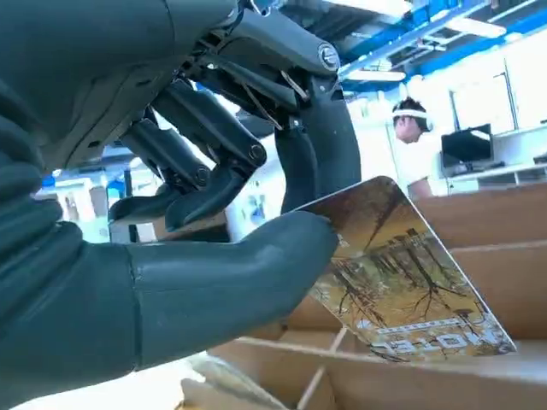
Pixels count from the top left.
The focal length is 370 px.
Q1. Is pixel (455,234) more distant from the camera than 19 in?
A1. No

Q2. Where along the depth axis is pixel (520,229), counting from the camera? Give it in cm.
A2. 20.1 cm

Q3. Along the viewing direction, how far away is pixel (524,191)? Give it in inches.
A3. 7.9 in

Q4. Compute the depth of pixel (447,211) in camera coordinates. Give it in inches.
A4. 9.3 in

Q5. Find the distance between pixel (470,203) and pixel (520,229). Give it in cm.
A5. 3.4 cm

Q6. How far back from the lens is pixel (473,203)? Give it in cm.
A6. 22.2 cm

